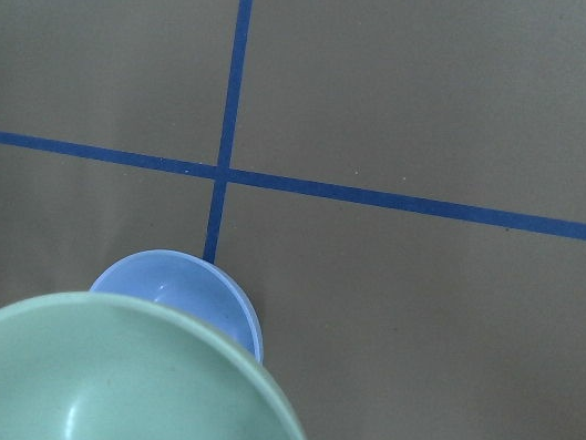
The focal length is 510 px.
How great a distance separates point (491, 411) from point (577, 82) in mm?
214

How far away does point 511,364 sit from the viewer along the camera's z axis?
33.1 centimetres

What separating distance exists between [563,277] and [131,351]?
269 mm

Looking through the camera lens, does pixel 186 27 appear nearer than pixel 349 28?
No

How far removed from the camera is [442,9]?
1.124 ft

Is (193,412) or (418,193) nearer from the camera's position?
(193,412)

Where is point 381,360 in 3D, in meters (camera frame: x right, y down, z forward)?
(0.061, 0.097, 0.351)

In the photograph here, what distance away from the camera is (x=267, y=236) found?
0.371 meters

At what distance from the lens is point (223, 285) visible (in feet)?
1.176

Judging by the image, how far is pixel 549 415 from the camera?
32.5 centimetres

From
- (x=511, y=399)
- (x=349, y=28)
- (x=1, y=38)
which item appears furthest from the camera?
(x=1, y=38)

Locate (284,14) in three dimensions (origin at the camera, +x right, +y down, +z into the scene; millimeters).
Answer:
(-7, -146, 368)

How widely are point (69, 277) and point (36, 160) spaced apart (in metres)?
0.102

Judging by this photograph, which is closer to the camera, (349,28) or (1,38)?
(349,28)

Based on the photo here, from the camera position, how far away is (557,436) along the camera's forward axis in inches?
12.76

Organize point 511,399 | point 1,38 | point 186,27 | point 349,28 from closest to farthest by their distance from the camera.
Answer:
point 511,399
point 349,28
point 186,27
point 1,38

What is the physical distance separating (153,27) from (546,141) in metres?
0.291

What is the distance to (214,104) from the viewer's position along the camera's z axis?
0.381 m

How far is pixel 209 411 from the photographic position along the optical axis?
0.182 meters

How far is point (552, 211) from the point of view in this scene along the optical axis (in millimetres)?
326

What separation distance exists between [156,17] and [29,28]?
0.119m

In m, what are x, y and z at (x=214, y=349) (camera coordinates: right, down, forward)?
(-0.027, 0.045, 0.176)

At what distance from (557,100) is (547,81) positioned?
13 mm
